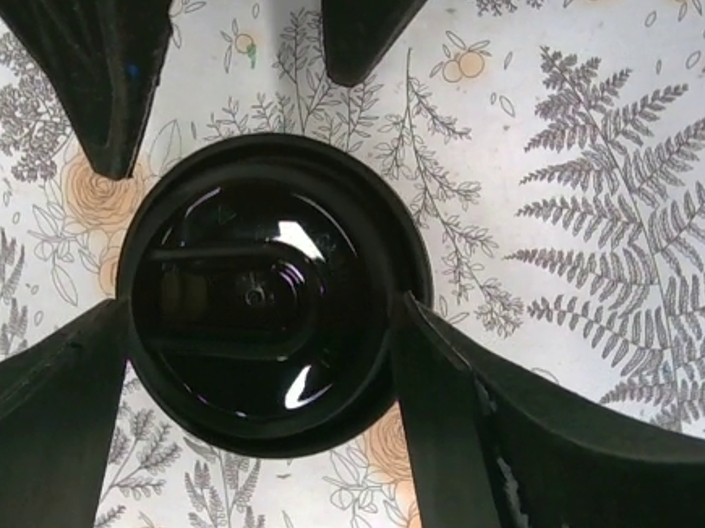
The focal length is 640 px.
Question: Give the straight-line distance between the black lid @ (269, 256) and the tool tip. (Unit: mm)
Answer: 15

